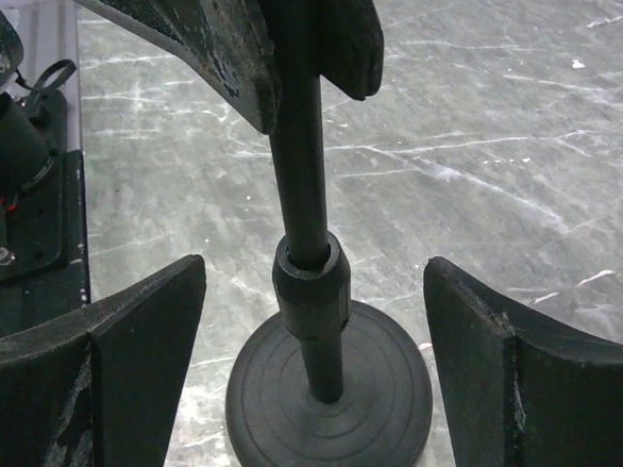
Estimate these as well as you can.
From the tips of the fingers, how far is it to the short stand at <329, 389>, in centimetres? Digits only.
10.0
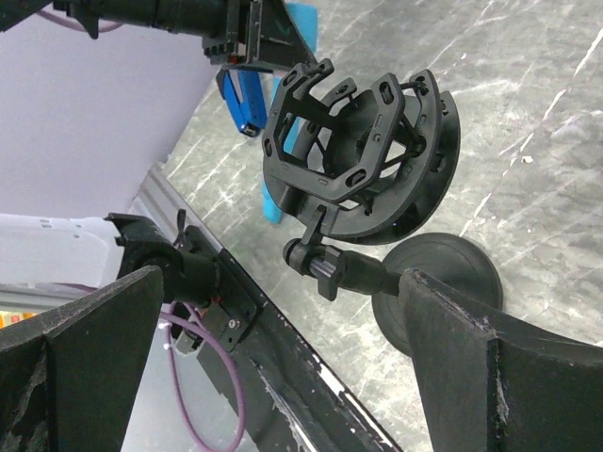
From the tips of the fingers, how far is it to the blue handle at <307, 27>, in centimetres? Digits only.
33.9
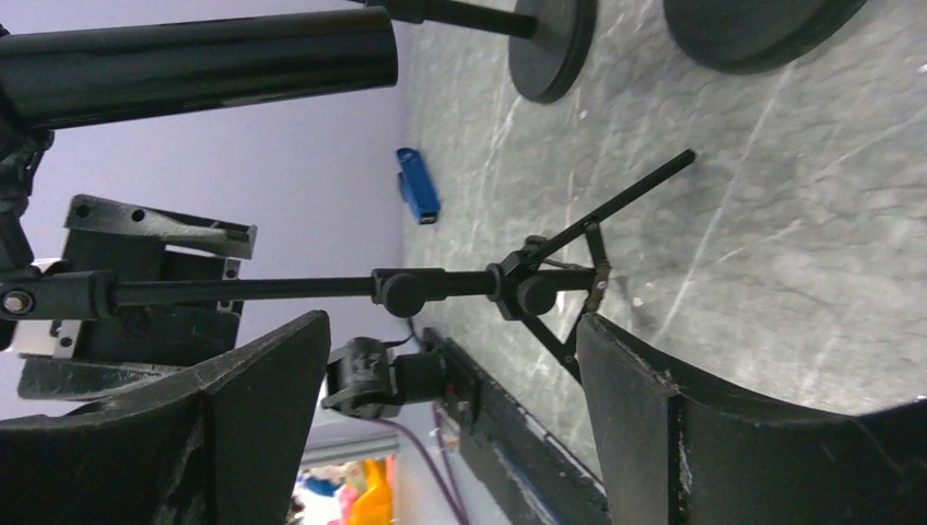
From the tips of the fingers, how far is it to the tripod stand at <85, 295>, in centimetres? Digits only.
16.6
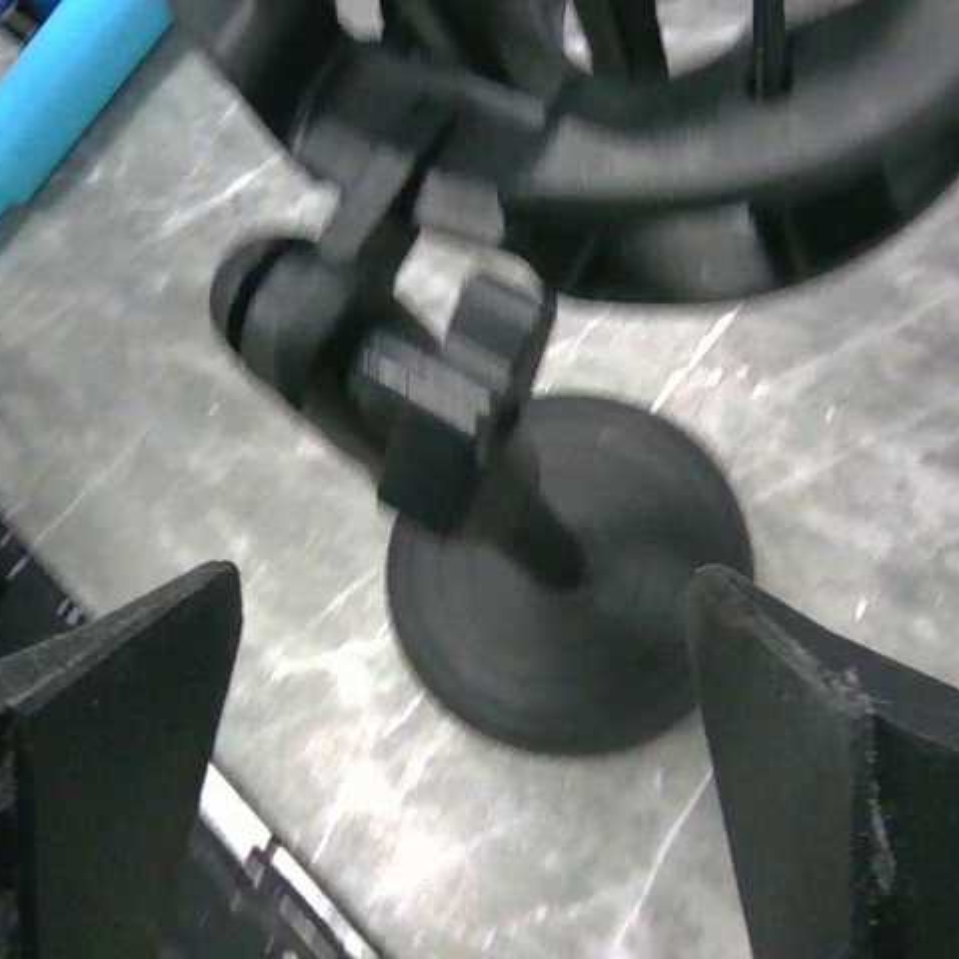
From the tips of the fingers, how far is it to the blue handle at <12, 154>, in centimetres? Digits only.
30.9
